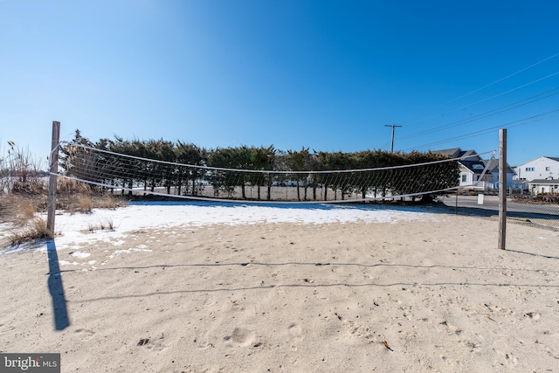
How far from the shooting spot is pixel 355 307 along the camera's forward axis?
2152 mm

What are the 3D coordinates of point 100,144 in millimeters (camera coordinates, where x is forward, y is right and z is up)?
(10555, -7789, 1819)

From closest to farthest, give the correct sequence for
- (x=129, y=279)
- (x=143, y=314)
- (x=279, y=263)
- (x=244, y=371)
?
(x=244, y=371) < (x=143, y=314) < (x=129, y=279) < (x=279, y=263)

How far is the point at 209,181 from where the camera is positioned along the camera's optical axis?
1066 centimetres

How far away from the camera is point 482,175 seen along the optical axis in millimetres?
4691

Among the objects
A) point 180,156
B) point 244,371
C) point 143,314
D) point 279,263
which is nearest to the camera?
point 244,371

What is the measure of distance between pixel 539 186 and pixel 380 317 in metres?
47.9

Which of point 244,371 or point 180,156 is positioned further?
point 180,156

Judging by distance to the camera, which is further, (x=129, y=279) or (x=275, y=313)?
(x=129, y=279)

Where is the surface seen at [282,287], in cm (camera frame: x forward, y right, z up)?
(250, 3, -104)

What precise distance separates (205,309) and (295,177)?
907 centimetres

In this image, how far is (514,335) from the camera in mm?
1816

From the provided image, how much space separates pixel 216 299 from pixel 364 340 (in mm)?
1297

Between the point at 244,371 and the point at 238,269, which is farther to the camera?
the point at 238,269

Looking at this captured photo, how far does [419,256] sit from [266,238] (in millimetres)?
2467

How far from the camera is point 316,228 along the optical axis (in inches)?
219

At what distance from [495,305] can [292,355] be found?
6.74 ft

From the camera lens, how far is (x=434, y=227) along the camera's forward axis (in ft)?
19.7

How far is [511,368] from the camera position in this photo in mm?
1487

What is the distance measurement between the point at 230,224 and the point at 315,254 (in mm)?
2663

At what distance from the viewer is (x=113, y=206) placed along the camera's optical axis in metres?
7.22

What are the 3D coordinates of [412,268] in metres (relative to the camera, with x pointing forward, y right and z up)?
(3.12, 1.71, -1.05)

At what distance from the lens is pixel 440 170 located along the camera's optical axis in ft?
35.4
